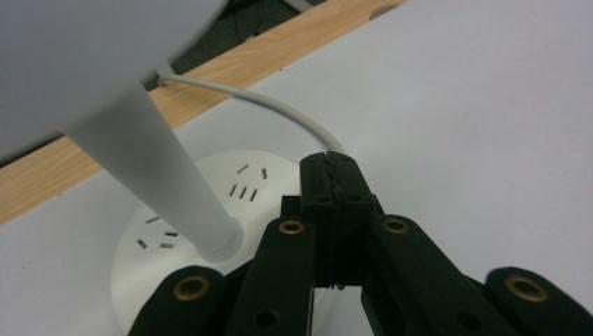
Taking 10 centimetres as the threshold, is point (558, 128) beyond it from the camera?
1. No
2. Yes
2. Yes
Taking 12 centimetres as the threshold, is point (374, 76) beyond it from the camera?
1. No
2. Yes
2. Yes
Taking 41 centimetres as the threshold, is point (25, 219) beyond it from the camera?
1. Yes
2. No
2. No
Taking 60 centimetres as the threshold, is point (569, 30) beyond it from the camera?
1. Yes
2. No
2. No
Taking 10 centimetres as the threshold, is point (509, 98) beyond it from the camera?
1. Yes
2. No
1. Yes
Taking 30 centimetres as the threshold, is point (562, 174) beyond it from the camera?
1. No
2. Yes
1. No
